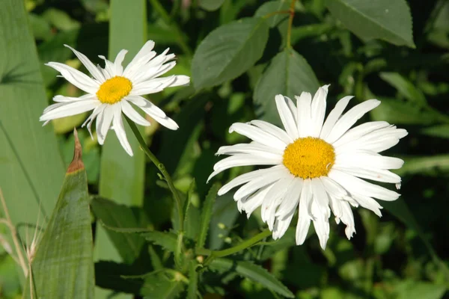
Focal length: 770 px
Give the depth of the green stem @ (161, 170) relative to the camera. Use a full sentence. The green stem @ (161, 170) has a depth from the camera of 31.7 cm.
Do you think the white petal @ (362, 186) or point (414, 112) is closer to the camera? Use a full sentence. Between the white petal @ (362, 186) and point (414, 112), the one more in the foreground is the white petal @ (362, 186).
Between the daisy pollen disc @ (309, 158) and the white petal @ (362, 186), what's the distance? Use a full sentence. A straight line from the daisy pollen disc @ (309, 158) to the white petal @ (362, 186) would be 2.6 cm long.
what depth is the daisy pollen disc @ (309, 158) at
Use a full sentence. The daisy pollen disc @ (309, 158) is at a depth of 32.9 cm.
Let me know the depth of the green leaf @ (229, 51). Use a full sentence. The camera sees the green leaf @ (229, 51) at a depth of 38.1 cm.
